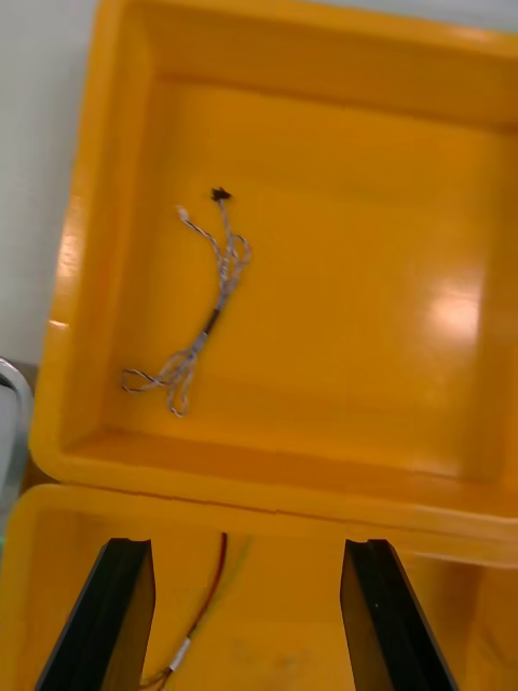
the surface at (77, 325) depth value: 25 centimeters
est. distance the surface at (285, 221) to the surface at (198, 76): 13 centimeters
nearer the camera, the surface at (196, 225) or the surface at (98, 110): the surface at (98, 110)
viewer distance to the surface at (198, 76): 31 centimeters
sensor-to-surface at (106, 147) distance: 25 centimeters
